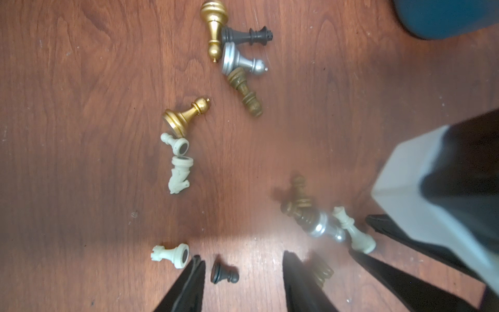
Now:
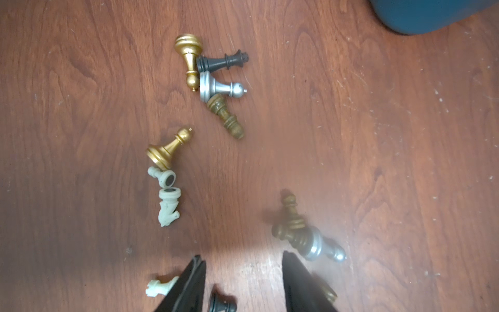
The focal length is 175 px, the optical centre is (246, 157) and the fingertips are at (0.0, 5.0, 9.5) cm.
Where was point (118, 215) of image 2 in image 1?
[125, 179]
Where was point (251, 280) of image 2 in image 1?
[254, 253]
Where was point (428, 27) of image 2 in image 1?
[441, 34]
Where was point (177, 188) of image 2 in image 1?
[190, 158]
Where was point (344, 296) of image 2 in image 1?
[338, 274]
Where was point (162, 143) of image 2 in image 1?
[178, 110]
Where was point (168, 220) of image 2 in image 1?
[178, 188]
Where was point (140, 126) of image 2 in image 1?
[154, 90]
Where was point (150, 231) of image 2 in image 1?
[158, 198]
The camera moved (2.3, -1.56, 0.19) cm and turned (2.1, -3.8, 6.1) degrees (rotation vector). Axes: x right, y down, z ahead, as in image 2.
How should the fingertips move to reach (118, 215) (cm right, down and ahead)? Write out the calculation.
Match in image 1: (125, 179)
Lens distortion: small
Corrected for the turn = (125, 179) rotated by (-2.1, 3.8, -6.1) degrees = (144, 196)
Shift in x = 144 - 118 = 26 px
Pixels from centre = 144 - 246 = -102 px
Depth = (focal length * move right - pixels from centre * move ahead) / shift = (175 * 2.3 - (-102) * 0.19) / 26 = (402.5 - (-19.38)) / 26 = 421.88 / 26 = 16.2 cm
Right of the camera ~ -12.0 cm
Down from the camera ~ 5.1 cm
Offset = (right, down, depth) - fingertips = (-12.0, 5.1, 16.2) - (0.0, 5.0, 9.5) = (-12.0, 0.1, 6.7) cm
Would closing now pinch that exact spot? no
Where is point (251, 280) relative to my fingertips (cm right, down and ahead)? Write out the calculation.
Match in image 1: (254, 253)
Lens distortion: small
Corrected for the turn = (254, 253) rotated by (-2.1, 3.8, -6.1) degrees = (277, 260)
Shift in x = 277 - 251 = 26 px
Pixels from centre = 277 - 246 = 31 px
Depth = (focal length * move right - pixels from centre * move ahead) / shift = (175 * 2.3 - 31 * 0.19) / 26 = (402.5 - 5.89) / 26 = 396.61 / 26 = 15.3 cm
Right of the camera ~ 0.4 cm
Down from the camera ~ 10.1 cm
Offset = (right, down, depth) - fingertips = (0.4, 10.1, 15.3) - (0.0, 5.0, 9.5) = (0.4, 5.1, 5.8) cm
Would closing now pinch that exact spot? no
